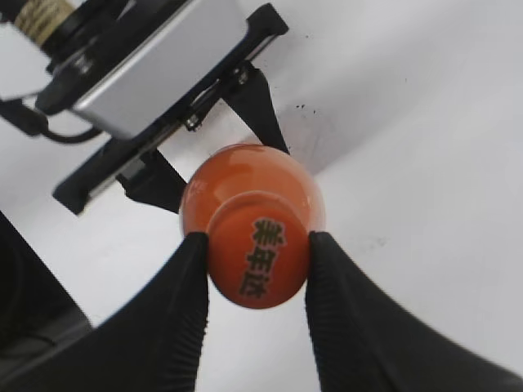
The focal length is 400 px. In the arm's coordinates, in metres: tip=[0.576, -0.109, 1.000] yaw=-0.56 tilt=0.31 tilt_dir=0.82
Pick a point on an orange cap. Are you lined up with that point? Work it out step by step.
Orange cap: at (257, 256)
Spot straight below the gripper: (259, 265)
Offset right in the image ≈ -0.001 m
Offset up in the image ≈ 0.006 m
Image right, in the arm's axes = (cos(yaw), sin(yaw)) = (cos(-0.56), sin(-0.56)) = (0.847, -0.531)
Image up, in the arm's axes = (-sin(yaw), cos(yaw)) = (0.531, 0.847)
Move = offset right × image right + offset up × image up = -0.001 × (0.847, -0.531) + 0.006 × (0.531, 0.847) = (0.002, 0.006) m
Goal = tip + move = (0.576, -0.109) + (0.002, 0.006) = (0.578, -0.103) m
Distance to move = √(0.002² + 0.006²) = 0.006 m
Lined up (within 0.02 m)? 0.006 < 0.02, so yes
